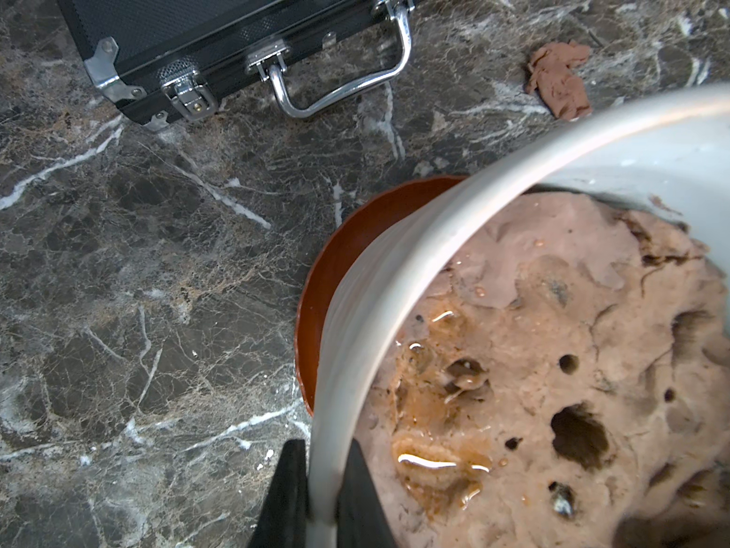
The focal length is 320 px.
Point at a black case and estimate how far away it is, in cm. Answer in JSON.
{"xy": [197, 33], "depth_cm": 17.8}
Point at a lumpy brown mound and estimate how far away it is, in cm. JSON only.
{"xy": [562, 366], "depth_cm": 11.5}
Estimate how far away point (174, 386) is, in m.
0.243
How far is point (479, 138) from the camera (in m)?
0.240
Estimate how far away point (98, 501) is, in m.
0.244
